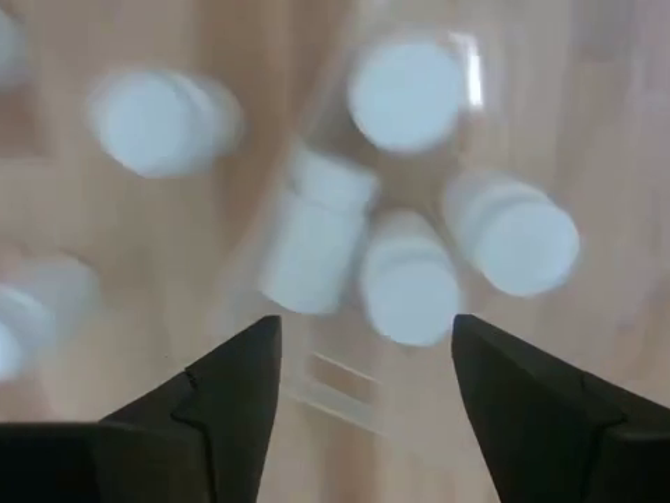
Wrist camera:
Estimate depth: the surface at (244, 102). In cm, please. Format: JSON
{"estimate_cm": 22.3}
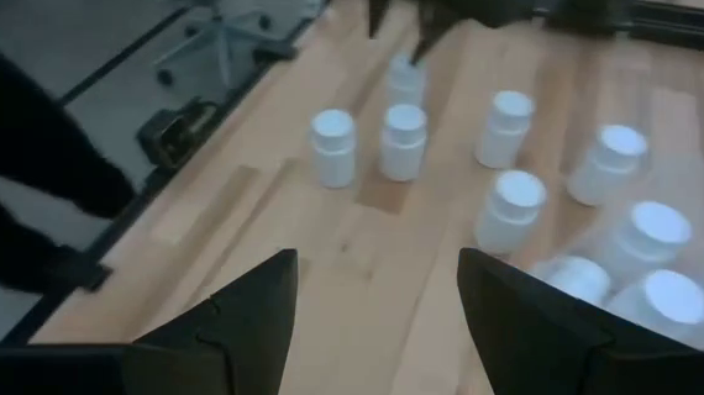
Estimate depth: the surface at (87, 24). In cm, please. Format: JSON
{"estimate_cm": 229.6}
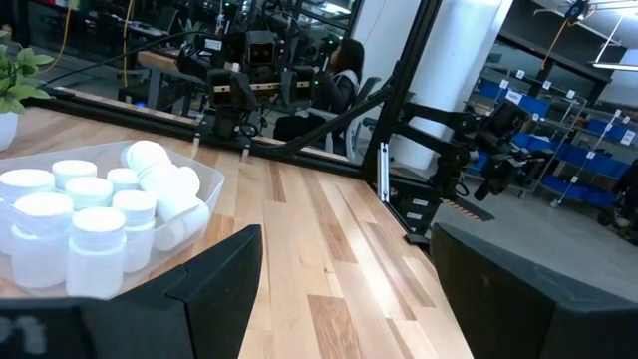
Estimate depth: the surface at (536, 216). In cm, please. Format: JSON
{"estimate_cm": 412.1}
